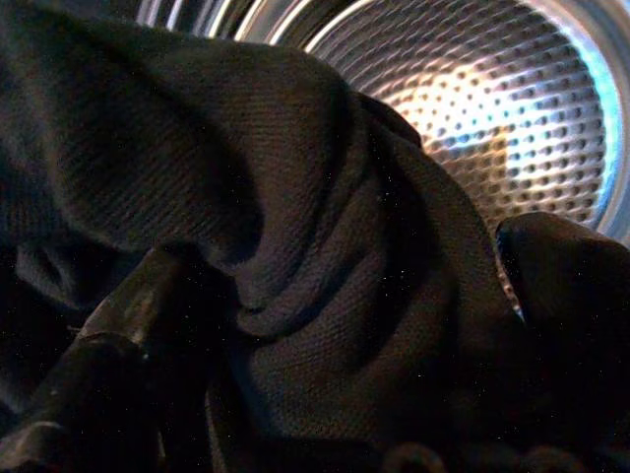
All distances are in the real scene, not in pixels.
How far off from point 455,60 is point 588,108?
0.377 ft

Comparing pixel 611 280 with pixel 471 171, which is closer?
pixel 611 280

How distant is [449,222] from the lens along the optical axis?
0.085 metres

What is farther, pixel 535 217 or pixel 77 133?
pixel 535 217

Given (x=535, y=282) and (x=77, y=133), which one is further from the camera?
(x=535, y=282)

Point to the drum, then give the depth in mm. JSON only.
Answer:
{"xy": [492, 109], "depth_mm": 353}

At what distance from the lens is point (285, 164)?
0.061 meters

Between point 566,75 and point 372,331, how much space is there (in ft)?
1.136

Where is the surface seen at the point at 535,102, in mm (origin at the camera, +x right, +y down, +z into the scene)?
(186, -109, 336)

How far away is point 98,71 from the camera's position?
54 millimetres

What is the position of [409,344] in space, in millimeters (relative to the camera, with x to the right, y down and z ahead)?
(18, 21, 75)

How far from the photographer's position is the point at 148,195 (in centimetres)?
6.1

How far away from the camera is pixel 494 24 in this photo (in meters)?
0.334

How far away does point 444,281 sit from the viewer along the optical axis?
80 mm

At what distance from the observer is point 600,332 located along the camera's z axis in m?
0.063

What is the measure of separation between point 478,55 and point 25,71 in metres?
0.370

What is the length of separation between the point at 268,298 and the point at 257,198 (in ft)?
0.057

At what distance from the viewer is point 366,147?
0.064m
